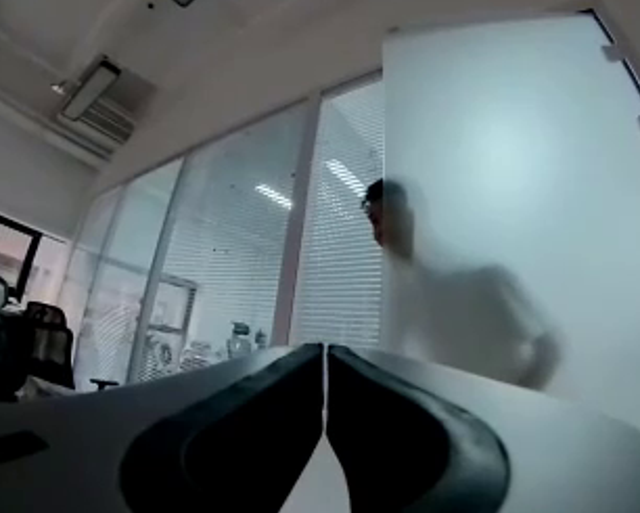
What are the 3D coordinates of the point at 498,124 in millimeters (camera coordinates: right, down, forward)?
(566, -395, 848)

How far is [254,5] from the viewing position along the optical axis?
7.259 feet

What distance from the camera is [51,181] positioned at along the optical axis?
357.9cm

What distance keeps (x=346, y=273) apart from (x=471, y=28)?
106.8 cm

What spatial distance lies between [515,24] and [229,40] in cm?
267.5

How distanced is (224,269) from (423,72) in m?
1.271

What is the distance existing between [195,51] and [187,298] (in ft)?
8.751

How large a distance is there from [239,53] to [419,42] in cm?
197.7

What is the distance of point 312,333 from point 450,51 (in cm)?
116.5

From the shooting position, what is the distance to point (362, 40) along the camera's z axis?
144.5cm

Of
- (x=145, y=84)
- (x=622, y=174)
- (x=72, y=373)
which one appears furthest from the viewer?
(x=145, y=84)

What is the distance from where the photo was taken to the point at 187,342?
1.618 meters

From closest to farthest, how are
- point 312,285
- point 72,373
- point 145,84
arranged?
point 312,285 < point 72,373 < point 145,84

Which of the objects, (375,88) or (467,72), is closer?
(467,72)

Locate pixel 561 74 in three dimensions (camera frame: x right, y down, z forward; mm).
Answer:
(855, -598, 814)

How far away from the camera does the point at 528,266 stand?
2.480ft

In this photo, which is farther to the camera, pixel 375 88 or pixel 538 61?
pixel 375 88

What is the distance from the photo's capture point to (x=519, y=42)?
2.863 feet

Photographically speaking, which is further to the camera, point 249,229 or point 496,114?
point 249,229

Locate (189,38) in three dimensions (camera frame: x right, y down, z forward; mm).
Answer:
(-1383, -2161, 2620)

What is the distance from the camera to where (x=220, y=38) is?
8.532 feet

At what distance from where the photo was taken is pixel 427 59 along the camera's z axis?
3.113 feet

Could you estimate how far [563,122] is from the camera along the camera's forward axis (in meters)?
0.799
